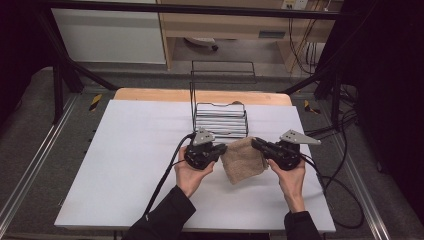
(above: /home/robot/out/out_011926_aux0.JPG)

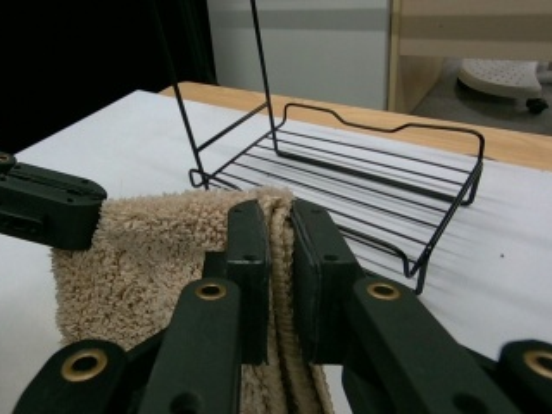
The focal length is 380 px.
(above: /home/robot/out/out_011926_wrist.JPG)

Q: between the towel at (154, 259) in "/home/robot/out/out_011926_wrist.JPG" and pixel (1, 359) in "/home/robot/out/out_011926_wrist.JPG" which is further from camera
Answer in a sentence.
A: That would be pixel (1, 359) in "/home/robot/out/out_011926_wrist.JPG".
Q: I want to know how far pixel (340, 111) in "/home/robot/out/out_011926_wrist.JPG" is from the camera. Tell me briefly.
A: Around 52.5 cm.
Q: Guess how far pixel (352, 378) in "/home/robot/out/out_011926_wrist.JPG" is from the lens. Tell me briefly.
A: Close to 7.2 cm.
